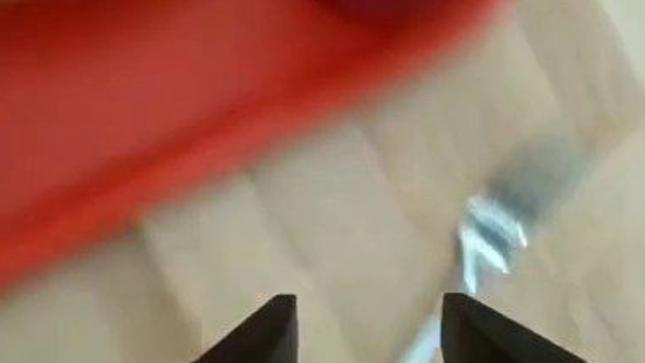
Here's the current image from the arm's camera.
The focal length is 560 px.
**Tell me how much farther the gripper must advance to line up with the fork at pixel <493, 225>.**
Roughly 11.8 cm ahead of the tips.

**Please report the left/right offset of the fork at pixel <493, 225> from the gripper.**
From here, 6.3 cm right.

